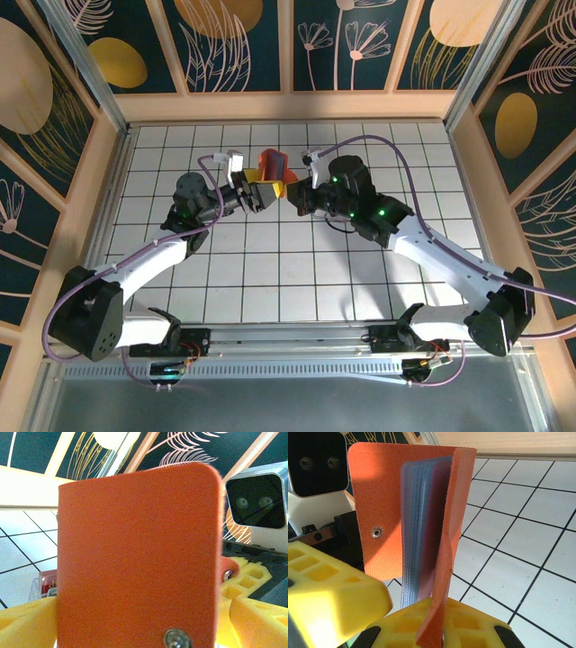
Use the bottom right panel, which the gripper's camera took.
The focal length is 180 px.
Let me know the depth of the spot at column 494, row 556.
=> 39.7 cm
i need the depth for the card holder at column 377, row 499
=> 10.4 cm
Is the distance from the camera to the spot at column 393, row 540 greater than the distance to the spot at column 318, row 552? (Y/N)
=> Y
